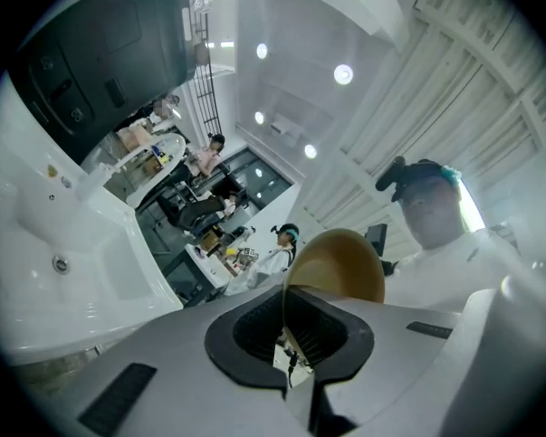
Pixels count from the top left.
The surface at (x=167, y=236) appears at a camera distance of 1.90 m.
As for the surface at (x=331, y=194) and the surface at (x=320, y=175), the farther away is the surface at (x=331, y=194).
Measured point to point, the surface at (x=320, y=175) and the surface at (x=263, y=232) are 2.99 m apart.
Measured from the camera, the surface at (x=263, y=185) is 5.53 m away.
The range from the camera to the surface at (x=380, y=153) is 1.31 m.
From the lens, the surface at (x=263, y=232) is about 4.61 m away.
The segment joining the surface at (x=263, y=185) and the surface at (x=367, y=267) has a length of 5.61 m.
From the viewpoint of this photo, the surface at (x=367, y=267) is 0.12 m away.
